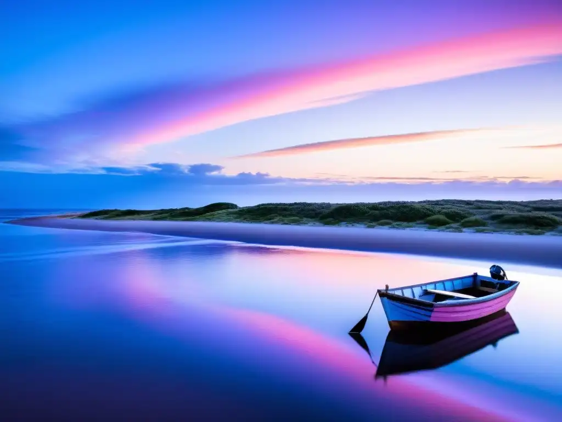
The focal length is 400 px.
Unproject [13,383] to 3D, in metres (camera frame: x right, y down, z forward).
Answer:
(-5.41, 3.49, 8.20)

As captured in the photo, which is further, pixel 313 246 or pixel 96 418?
pixel 313 246

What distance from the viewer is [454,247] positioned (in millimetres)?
31953

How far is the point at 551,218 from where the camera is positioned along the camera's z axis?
46562 millimetres

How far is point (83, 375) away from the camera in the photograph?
8.73m

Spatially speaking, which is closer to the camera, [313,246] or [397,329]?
[397,329]

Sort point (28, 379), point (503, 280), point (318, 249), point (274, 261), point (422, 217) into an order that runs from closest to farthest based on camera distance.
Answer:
point (28, 379) → point (503, 280) → point (274, 261) → point (318, 249) → point (422, 217)

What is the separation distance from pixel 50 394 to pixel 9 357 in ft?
9.32

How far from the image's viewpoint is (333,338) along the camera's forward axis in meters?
11.6

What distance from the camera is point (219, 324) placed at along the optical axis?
42.2 feet

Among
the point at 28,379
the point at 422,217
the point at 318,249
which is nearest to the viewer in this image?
the point at 28,379

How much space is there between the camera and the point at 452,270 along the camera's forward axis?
22328mm

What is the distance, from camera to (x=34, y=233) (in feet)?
160

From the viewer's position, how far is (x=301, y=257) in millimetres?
27641

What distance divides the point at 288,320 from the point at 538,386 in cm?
702

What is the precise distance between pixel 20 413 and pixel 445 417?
7.53 m

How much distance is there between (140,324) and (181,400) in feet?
18.4

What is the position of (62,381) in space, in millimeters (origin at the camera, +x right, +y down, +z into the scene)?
(-4510, 3523, 8367)

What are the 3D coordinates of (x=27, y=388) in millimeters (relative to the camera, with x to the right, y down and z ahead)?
(-5010, 3504, 7988)

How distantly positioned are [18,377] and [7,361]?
3.97 ft

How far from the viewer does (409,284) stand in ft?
60.3

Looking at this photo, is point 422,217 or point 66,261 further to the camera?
point 422,217

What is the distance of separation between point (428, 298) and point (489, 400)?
5342 millimetres
